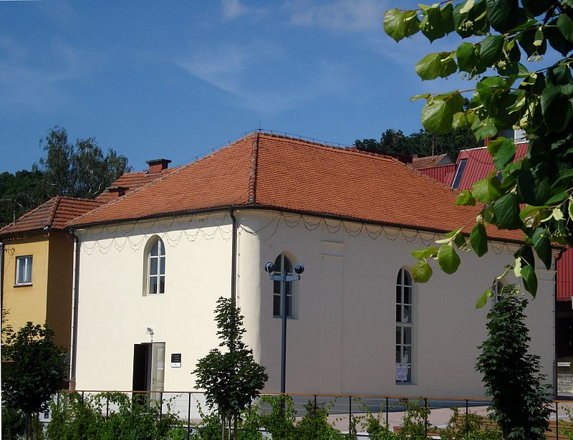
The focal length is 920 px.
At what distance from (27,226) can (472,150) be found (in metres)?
21.3

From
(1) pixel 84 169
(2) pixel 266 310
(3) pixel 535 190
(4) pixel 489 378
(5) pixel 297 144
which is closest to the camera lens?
(3) pixel 535 190

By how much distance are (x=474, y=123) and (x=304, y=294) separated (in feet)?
79.2

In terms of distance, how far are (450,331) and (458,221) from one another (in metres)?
3.94

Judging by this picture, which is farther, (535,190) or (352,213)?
(352,213)

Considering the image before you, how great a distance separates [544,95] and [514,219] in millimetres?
484

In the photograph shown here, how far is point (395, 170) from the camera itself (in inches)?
1377

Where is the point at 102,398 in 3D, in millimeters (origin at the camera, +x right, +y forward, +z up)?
(-4651, 23125, -4507)

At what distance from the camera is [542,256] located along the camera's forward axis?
11.5 feet

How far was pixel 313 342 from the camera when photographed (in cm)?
2775

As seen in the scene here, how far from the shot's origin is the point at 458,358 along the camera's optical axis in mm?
31531

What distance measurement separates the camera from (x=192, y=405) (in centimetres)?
2597

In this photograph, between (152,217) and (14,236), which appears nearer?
(152,217)

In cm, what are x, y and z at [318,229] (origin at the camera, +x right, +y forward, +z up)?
(99, 2839, -30)

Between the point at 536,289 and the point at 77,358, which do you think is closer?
the point at 536,289

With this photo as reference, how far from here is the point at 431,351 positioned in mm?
30766

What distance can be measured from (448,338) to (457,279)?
2.08 meters

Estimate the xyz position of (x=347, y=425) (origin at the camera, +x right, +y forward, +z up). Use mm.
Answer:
(1505, 22531, -5042)

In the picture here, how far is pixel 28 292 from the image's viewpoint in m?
33.5

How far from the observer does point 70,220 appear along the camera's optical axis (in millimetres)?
33906

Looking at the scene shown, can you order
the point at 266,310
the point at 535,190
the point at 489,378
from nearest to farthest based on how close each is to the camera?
the point at 535,190 → the point at 489,378 → the point at 266,310

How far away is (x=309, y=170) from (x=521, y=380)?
16.2 meters

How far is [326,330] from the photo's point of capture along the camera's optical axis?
28.2 metres
